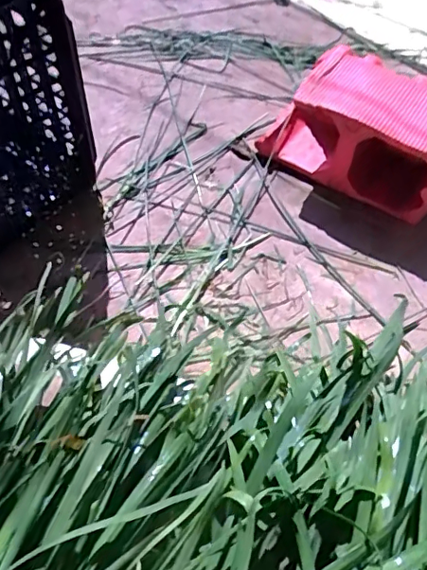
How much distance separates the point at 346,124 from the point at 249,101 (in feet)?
0.964

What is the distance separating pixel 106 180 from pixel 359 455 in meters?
0.649

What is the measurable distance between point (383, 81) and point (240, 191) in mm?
287

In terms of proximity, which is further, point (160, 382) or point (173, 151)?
point (173, 151)

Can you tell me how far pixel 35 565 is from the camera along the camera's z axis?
280mm

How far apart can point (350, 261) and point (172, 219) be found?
0.282 meters

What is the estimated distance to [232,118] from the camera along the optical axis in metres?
0.971

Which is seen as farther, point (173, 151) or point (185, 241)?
point (173, 151)

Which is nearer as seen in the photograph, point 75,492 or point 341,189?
point 75,492

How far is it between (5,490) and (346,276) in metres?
0.575

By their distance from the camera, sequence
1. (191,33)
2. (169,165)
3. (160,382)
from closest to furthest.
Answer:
(160,382), (169,165), (191,33)

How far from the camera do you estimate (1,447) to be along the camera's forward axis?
333 millimetres

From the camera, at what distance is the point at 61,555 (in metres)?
0.287

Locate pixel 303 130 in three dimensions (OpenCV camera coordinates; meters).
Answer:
(0.157, -0.270, 0.915)

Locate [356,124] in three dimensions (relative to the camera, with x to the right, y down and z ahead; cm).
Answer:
(20.8, -23.3, 75.9)

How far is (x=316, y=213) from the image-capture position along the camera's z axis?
2.745 feet

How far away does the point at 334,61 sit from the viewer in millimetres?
848

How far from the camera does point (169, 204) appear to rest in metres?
0.837

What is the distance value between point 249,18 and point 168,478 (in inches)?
44.80

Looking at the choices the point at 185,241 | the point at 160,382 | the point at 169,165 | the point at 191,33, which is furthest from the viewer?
the point at 191,33

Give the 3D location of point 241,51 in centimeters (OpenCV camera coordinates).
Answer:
(5.9, -48.2, 108.8)

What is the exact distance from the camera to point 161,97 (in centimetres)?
100.2

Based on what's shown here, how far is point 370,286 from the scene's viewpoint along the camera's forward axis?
2.495 feet
